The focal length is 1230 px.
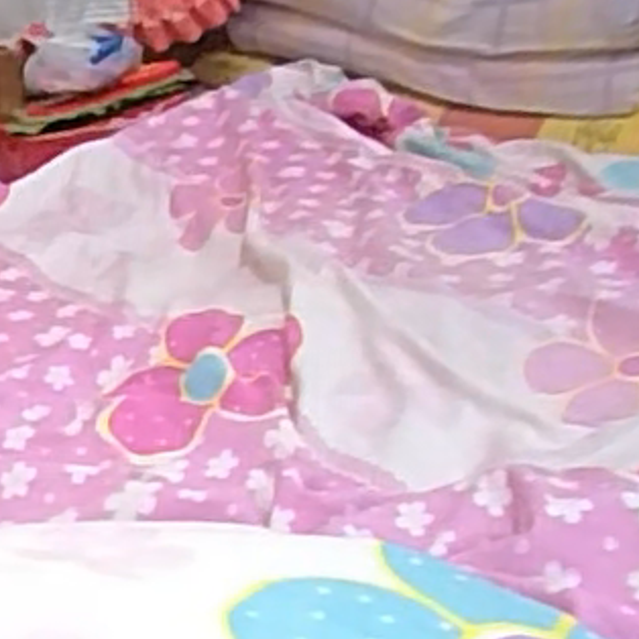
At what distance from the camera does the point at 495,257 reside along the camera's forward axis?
3.775 ft

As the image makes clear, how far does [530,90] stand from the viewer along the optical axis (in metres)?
1.456

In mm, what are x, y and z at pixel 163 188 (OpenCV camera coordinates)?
(-176, -148, 1374)

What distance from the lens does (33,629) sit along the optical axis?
469 millimetres

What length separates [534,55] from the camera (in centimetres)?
142.4

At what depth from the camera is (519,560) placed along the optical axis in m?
0.589

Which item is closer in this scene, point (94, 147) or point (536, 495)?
point (536, 495)

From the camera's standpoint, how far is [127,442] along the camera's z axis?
2.924 feet

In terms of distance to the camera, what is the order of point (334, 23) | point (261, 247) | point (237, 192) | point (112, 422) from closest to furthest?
1. point (112, 422)
2. point (261, 247)
3. point (237, 192)
4. point (334, 23)

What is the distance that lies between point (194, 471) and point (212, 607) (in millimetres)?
354

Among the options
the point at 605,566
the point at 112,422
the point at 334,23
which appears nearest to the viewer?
the point at 605,566

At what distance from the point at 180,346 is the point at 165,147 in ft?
1.674

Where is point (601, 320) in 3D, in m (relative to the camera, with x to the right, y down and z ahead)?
(0.223, 0.001, 0.988)

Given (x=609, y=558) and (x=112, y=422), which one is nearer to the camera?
(x=609, y=558)

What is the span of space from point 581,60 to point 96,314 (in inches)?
25.80

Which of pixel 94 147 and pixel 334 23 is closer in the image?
pixel 94 147

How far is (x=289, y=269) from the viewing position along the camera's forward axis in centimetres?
107.9

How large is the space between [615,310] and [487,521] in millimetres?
399

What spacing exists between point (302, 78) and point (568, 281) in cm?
64.8

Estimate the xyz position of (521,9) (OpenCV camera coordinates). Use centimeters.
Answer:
(23.7, -36.4, 144.9)

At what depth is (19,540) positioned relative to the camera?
1.783 ft

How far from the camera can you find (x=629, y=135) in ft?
4.689

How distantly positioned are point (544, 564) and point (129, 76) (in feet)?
3.678
